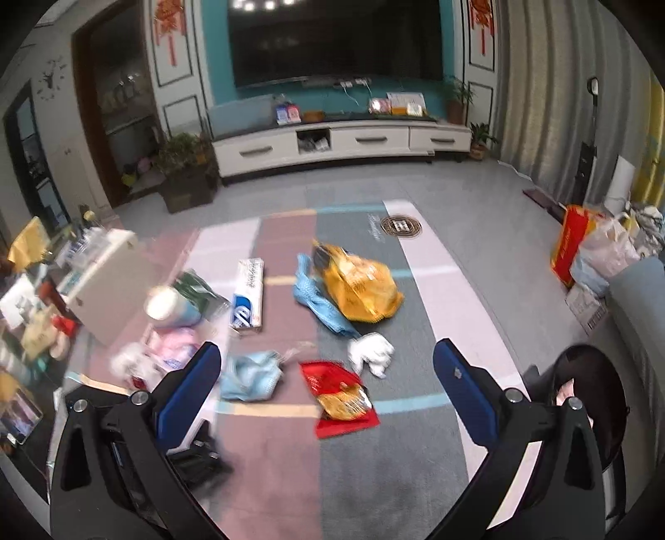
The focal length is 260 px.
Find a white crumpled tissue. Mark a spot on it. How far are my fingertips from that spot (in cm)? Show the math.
Where the fingertips would meet: at (331, 341), depth: about 12.9 cm
White crumpled tissue: at (372, 351), depth: about 27.8 cm
Ahead = object depth - fingertip depth = 27.8 - 12.9 = 14.9 cm
Right of the fingertips: about 4.7 cm
Down from the fingertips: about 5.5 cm
Total distance = sqrt(ahead^2 + right^2 + down^2) = sqrt(14.9^2 + 4.7^2 + 5.5^2) = 16.6 cm
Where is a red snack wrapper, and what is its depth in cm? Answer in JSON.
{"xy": [340, 394], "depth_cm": 25.3}
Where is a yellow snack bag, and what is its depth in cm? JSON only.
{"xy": [362, 286], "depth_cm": 33.1}
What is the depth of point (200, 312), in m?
0.316
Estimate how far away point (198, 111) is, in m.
1.588
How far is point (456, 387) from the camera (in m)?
0.081
